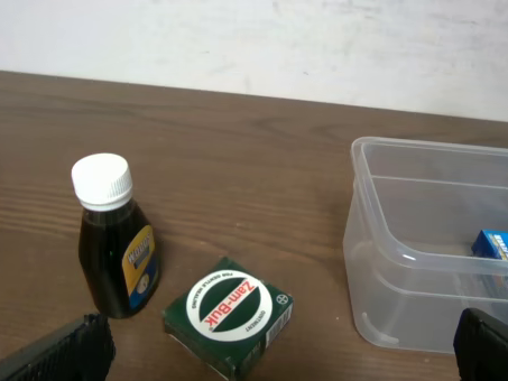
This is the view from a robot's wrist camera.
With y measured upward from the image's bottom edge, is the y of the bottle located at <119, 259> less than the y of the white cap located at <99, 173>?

yes

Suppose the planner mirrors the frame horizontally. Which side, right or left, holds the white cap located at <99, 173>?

right

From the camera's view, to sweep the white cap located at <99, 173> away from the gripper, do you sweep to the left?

yes

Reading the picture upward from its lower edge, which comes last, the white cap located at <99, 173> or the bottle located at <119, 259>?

the white cap

